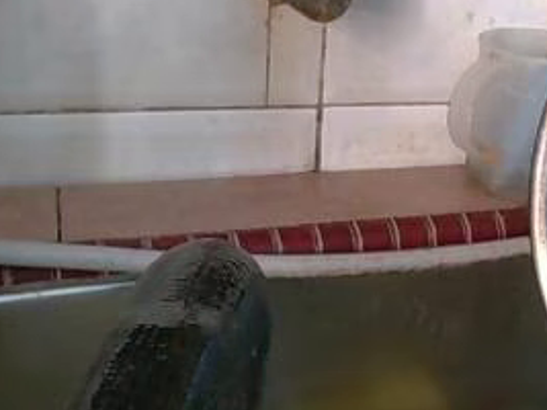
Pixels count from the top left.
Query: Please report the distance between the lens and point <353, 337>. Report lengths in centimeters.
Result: Approximately 39 centimeters.
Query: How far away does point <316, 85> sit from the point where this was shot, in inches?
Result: Approximately 17 inches.
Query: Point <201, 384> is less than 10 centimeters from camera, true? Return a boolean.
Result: True
